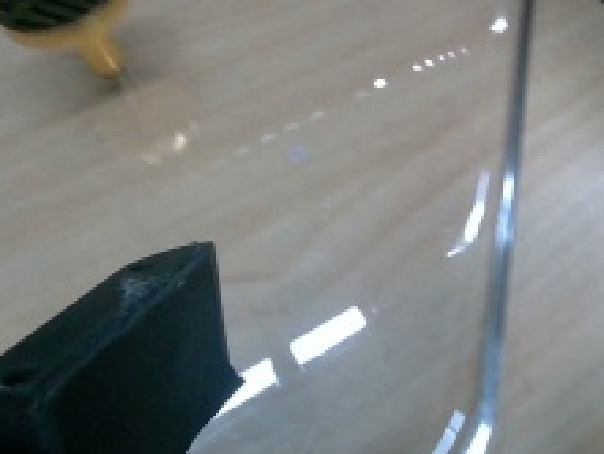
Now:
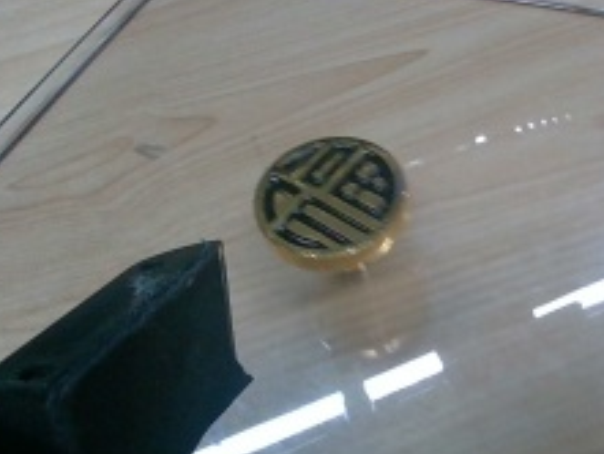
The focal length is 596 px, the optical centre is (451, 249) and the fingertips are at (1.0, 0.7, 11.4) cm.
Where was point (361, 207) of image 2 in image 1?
out of view
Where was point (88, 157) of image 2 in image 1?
out of view
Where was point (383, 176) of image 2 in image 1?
out of view
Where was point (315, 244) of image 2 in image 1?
[44, 25]
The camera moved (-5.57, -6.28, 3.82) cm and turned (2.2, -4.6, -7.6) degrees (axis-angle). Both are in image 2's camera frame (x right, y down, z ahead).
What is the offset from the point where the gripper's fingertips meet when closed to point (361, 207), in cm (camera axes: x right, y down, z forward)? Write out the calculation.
Match in image 1: out of view, so can't triangulate
Depth by eye ≈ 12.6 cm
Right of the camera = (x - centre x) * depth / focal length = (361 - 451) * 12.6 / 596 = -1.9 cm
Down from the camera = (y - centre y) * depth / focal length = (207 - 249) * 12.6 / 596 = -0.9 cm
Offset = (right, down, depth) - fingertips = (-1.9, -0.9, 12.6) - (1.0, 0.7, 11.4) = (-2.9, -1.6, 1.2) cm
Between the fingers? no
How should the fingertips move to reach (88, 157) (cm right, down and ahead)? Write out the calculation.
Match in image 1: out of view, so can't triangulate
Depth by eye ≈ 18.2 cm
Right of the camera = (x - centre x) * depth / focal length = (88 - 451) * 18.2 / 596 = -11.1 cm
Down from the camera = (y - centre y) * depth / focal length = (157 - 249) * 18.2 / 596 = -2.8 cm
Offset = (right, down, depth) - fingertips = (-11.1, -2.8, 18.2) - (1.0, 0.7, 11.4) = (-12.1, -3.5, 6.8) cm
Between the fingers? no
